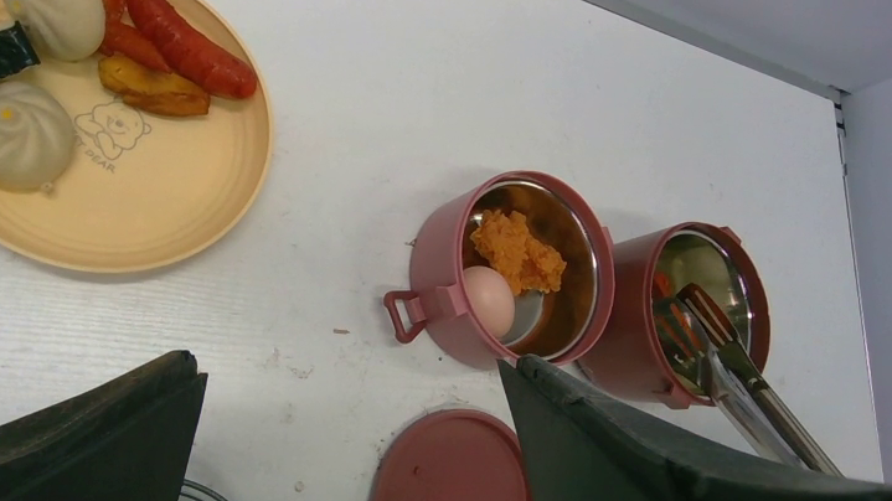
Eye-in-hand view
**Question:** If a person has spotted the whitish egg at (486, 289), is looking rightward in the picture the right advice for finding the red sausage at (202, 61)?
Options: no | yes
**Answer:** no

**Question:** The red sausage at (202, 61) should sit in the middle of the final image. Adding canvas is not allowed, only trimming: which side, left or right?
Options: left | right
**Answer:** right

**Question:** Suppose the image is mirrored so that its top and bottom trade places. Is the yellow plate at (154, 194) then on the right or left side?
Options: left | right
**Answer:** left

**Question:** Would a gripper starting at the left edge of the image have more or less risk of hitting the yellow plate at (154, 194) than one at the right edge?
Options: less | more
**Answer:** more

